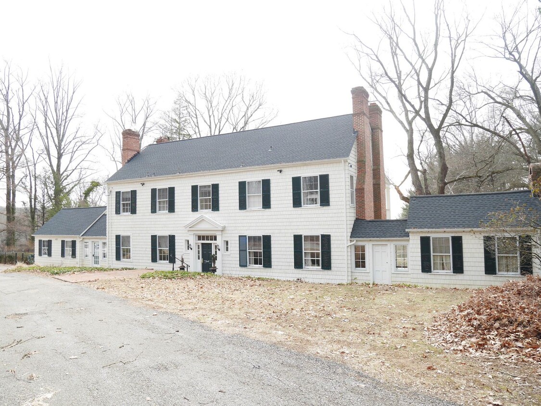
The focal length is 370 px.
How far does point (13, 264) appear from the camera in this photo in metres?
32.8

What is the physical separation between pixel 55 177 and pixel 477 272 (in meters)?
36.4

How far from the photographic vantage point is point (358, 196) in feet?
62.0

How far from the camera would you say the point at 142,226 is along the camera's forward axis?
922 inches

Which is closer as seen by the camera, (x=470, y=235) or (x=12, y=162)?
(x=470, y=235)

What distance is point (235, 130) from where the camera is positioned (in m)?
38.3

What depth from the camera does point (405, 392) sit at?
532 cm

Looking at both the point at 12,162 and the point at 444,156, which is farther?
the point at 12,162

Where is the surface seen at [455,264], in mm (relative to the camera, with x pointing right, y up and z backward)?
(7744, -2591, -15531)

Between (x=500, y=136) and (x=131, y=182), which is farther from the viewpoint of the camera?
(x=131, y=182)

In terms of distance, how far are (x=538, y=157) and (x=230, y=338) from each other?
20707 millimetres

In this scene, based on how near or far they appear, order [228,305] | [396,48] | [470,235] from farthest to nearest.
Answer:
[396,48], [470,235], [228,305]

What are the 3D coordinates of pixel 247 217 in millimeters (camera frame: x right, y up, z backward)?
(-1243, -764, -19938)

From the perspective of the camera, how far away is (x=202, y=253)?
21453mm

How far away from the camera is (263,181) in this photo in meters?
19.7

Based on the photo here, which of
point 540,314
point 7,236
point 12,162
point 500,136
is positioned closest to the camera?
point 540,314

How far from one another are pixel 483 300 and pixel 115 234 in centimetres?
2180

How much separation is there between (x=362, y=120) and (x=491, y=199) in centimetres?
715

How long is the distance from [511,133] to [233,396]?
66.5ft

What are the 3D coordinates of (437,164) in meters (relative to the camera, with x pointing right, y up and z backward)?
(13.90, 3.23, -30.86)

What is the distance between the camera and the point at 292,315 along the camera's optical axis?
10.2 metres

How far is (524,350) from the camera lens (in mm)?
6594

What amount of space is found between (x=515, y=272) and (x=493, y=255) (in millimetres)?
991
